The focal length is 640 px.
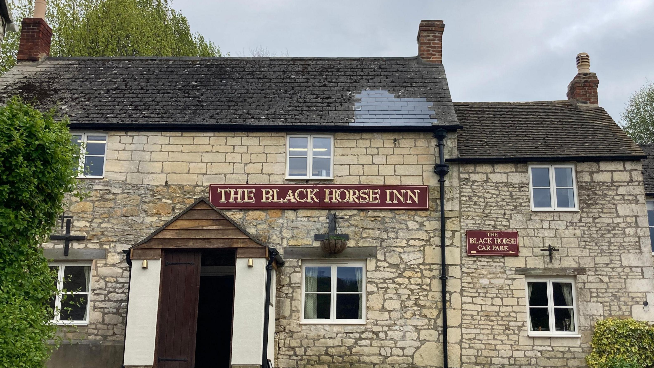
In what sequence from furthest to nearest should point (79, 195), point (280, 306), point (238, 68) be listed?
point (238, 68) > point (280, 306) > point (79, 195)

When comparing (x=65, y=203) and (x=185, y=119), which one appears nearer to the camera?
(x=65, y=203)

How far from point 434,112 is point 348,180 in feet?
8.80

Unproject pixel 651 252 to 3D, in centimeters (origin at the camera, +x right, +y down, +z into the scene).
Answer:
(776, 164, 1499)

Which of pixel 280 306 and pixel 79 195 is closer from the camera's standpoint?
pixel 79 195

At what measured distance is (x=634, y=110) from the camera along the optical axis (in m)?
31.0

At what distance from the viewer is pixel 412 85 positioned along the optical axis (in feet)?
53.0

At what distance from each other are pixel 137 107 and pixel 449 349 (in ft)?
30.1

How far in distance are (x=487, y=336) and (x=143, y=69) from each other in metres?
11.0

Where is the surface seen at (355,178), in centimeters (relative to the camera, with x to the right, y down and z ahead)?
(66, -13, 1453)

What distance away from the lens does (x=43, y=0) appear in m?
18.4

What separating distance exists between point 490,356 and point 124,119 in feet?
32.3

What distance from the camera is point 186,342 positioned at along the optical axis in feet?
41.4

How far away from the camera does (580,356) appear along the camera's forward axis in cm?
1350

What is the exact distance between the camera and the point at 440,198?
46.8ft

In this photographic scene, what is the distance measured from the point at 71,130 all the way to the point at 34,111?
7354 mm

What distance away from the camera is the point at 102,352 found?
13.6m

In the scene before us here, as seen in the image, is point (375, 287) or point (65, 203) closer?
point (65, 203)

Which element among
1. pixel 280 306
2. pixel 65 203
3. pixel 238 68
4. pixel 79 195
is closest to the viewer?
pixel 79 195

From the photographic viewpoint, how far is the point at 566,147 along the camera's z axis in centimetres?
1482

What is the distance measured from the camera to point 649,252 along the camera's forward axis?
549 inches

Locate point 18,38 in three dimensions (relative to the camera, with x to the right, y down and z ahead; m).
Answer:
(-11.93, -5.62, 24.90)

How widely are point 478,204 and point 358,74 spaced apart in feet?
15.9
